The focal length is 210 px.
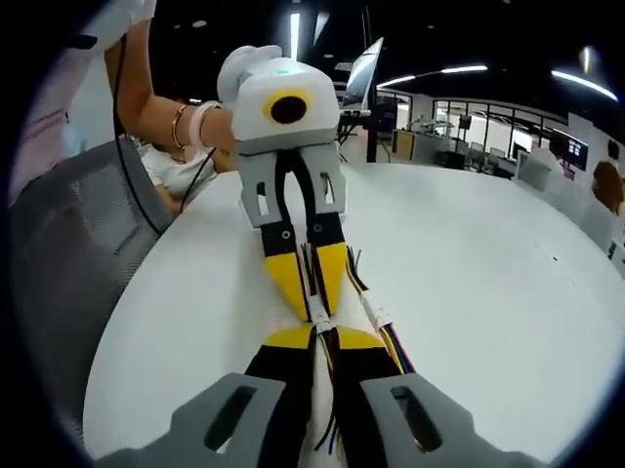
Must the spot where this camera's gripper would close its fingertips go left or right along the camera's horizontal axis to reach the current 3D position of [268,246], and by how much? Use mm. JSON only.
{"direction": "left", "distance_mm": 44}

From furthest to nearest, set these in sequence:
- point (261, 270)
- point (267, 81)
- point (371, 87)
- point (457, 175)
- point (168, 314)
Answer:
point (457, 175) > point (371, 87) > point (261, 270) > point (168, 314) > point (267, 81)

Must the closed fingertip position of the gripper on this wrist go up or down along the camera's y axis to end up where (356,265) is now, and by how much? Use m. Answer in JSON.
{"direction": "up", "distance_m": 0.030}

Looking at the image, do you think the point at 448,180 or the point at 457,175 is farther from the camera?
the point at 457,175

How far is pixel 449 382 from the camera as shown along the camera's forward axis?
85mm

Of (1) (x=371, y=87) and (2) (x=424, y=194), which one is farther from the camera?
(1) (x=371, y=87)

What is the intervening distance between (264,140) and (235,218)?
0.170 metres

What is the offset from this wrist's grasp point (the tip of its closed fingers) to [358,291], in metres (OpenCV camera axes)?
(0.021, -0.014, 0.029)

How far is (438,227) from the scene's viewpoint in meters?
0.248

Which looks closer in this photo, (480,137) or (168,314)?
(168,314)

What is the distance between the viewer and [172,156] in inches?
24.17

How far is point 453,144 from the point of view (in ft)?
11.992

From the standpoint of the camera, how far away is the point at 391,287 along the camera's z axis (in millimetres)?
162

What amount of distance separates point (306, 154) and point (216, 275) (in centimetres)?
13.3

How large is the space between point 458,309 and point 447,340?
0.035m

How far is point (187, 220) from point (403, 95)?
256.87 inches

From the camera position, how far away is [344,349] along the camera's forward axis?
0.292 feet

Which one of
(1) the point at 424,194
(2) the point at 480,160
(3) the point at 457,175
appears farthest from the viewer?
(2) the point at 480,160

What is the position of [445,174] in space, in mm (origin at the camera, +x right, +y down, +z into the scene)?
(390, -197, 525)

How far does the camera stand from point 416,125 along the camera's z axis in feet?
12.989

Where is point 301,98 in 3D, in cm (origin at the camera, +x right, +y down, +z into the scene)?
(-1.0, -8.0, 9.9)

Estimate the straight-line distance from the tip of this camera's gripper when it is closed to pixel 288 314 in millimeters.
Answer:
35

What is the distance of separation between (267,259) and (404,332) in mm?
107

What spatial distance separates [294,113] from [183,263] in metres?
0.182

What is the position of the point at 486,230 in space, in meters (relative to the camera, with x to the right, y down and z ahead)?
(0.263, -0.012, 0.244)

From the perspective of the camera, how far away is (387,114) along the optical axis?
453.7cm

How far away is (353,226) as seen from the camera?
9.80 inches
